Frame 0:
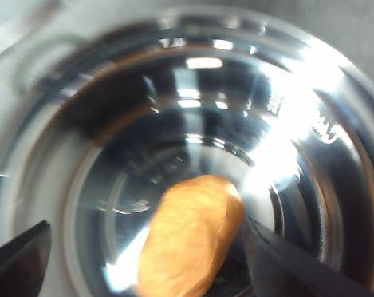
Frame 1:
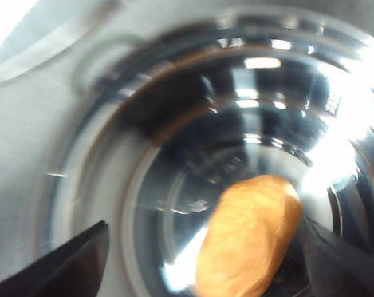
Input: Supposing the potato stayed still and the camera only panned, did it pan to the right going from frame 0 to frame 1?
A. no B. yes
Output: A
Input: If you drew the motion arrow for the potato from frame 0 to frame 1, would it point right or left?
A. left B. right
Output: B
